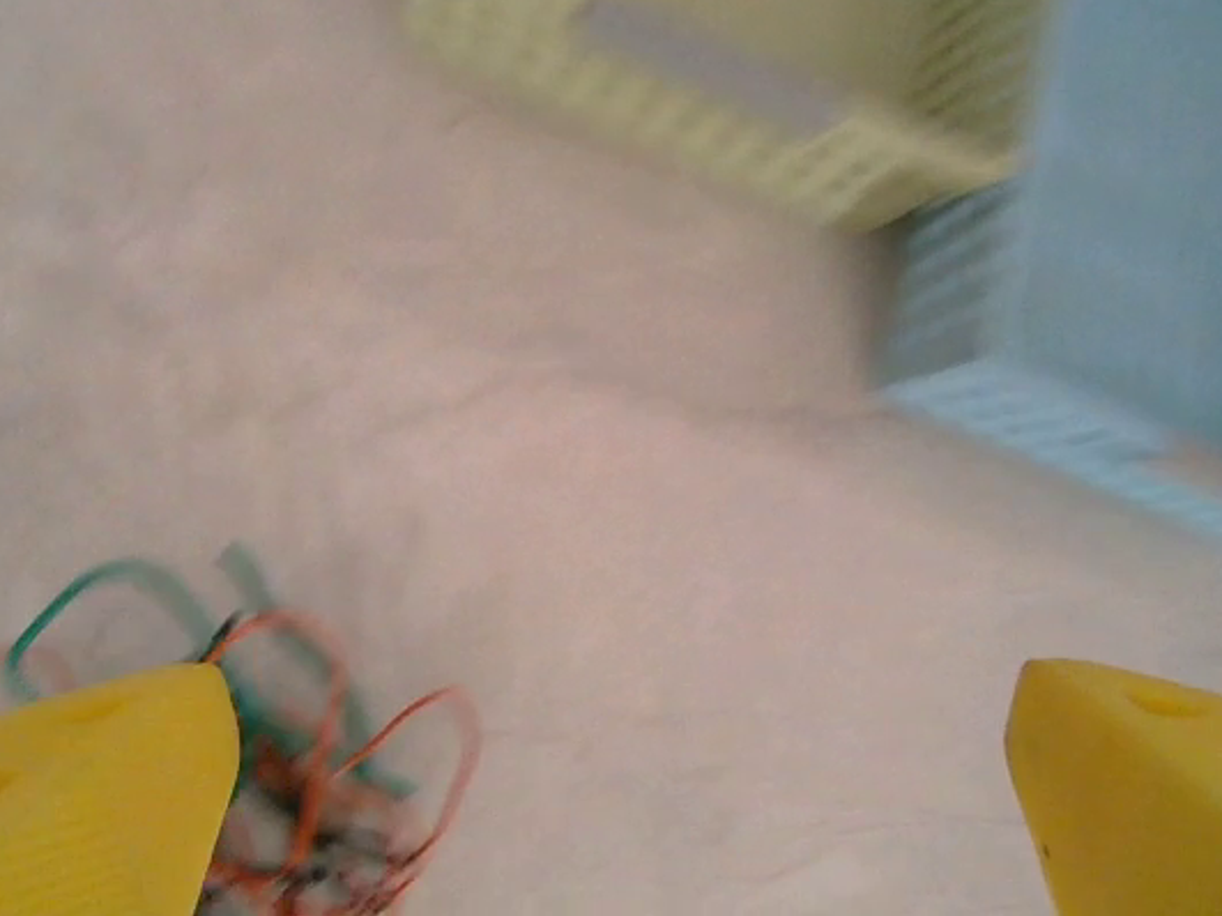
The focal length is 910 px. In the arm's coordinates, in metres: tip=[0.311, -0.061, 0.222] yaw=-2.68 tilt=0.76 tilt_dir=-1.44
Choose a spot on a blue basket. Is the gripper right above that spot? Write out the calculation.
Blue basket: pixel (1135, 314)
Going straight down, the gripper lands at: (425, 638)
Error right in the picture ~ 0.290 m
Error up in the picture ~ 0.126 m
Picture right, in the arm's axes = (cos(yaw), sin(yaw)) = (cos(-2.68), sin(-2.68)) = (-0.895, -0.445)
Picture up, in the arm's axes = (-sin(yaw), cos(yaw)) = (0.445, -0.895)
Move = error right * picture right + error up * picture up = 0.290 * (-0.895, -0.445) + 0.126 * (0.445, -0.895) = (-0.203, -0.242) m
New position = tip + move = (0.311, -0.061) + (-0.203, -0.242) = (0.108, -0.303) m
Distance to move = sqrt((-0.203)**2 + (-0.242)**2) = 0.316 m
Lined up (within 0.02 m)? 0.316 >= 0.02, so no
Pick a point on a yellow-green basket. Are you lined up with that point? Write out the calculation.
Yellow-green basket: pixel (792, 3)
Going straight down, the gripper lands at: (425, 638)
Error right in the picture ~ 0.135 m
Error up in the picture ~ 0.245 m
Picture right, in the arm's axes = (cos(yaw), sin(yaw)) = (cos(-2.68), sin(-2.68)) = (-0.895, -0.445)
Picture up, in the arm's axes = (-sin(yaw), cos(yaw)) = (0.445, -0.895)
Move = error right * picture right + error up * picture up = 0.135 * (-0.895, -0.445) + 0.245 * (0.445, -0.895) = (-0.012, -0.279) m
New position = tip + move = (0.311, -0.061) + (-0.012, -0.279) = (0.299, -0.340) m
Distance to move = sqrt((-0.012)**2 + (-0.279)**2) = 0.279 m
Lined up (within 0.02 m)? 0.279 >= 0.02, so no
